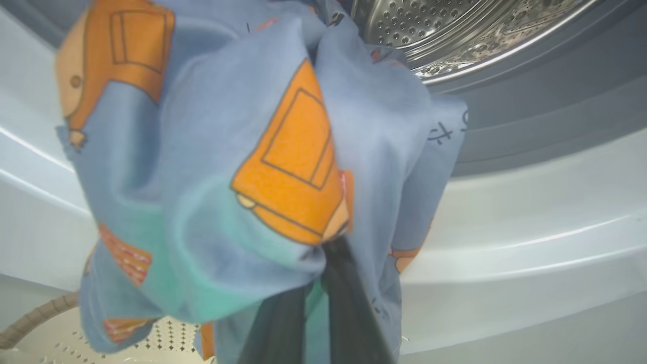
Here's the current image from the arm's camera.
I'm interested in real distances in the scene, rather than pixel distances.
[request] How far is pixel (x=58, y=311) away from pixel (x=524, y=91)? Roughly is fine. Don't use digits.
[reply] Three hundred twenty-three millimetres
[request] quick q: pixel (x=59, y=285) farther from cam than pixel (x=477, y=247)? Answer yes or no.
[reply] Yes
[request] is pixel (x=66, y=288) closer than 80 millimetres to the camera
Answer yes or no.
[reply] No
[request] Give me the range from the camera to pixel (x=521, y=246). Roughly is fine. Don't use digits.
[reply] One hundred forty-four millimetres
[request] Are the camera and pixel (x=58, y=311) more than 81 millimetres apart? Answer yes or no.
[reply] Yes
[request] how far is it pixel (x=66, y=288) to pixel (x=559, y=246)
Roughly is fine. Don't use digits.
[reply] Three hundred sixty-three millimetres
